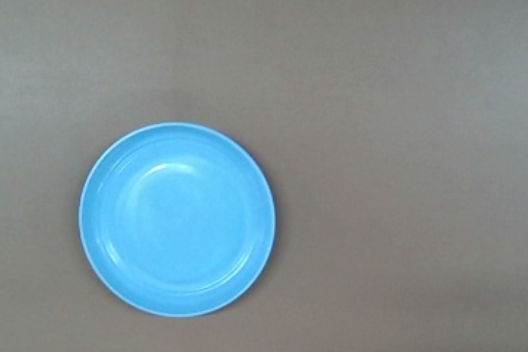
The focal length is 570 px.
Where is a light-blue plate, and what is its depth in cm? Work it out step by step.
Location: (175, 200)
Opposite edges: (79, 219), (274, 219)
Span in pixels = 274 − 79 = 195 px
Actual span ≈ 20.0 cm
Depth = focal length × actual span ÷ span in pixels = 570 × 20.0 ÷ 195 = 58.5 cm
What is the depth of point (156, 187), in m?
0.585
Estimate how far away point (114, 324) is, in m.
0.619
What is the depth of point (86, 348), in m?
0.623
